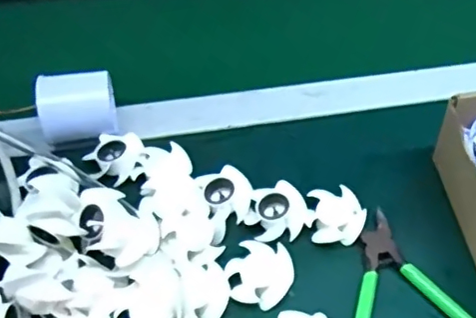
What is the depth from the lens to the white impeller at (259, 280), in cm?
38.1
